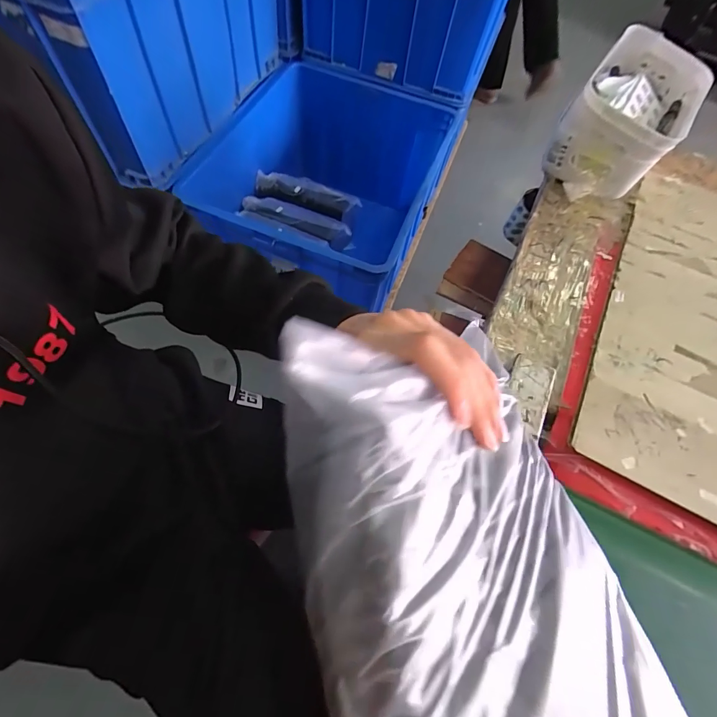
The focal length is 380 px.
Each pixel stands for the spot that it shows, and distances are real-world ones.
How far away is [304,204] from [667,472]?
0.951m

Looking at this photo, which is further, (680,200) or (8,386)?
(680,200)

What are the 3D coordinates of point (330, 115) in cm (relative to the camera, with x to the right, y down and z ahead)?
(-8.7, -71.7, 110.6)

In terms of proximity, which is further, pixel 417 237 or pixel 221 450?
pixel 417 237

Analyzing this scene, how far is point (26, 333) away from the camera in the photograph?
23.5cm

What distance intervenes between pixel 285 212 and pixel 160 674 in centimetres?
96.2

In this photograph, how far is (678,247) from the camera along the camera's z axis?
550 mm

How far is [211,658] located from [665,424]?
51.4cm

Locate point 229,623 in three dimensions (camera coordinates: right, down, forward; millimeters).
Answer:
(-129, 263, 366)

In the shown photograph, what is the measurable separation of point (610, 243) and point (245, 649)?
671 mm

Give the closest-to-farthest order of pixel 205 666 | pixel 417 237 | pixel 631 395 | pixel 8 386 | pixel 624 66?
pixel 8 386 < pixel 205 666 < pixel 631 395 < pixel 624 66 < pixel 417 237

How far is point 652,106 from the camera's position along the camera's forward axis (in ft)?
1.883

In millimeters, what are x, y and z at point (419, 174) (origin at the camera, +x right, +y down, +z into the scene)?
(181, -557, 1152)

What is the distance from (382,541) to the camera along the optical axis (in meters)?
0.152

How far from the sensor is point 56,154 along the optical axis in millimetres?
194

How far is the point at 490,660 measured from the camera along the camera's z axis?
0.159 metres

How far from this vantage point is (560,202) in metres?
0.589

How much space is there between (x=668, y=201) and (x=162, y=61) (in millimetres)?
879

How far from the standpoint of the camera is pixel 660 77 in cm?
60.5

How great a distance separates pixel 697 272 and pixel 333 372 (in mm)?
604

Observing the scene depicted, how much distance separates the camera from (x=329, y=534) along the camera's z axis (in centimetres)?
16.4

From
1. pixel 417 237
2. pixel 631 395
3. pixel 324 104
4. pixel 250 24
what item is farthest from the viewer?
pixel 417 237

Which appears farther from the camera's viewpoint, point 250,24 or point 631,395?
point 250,24
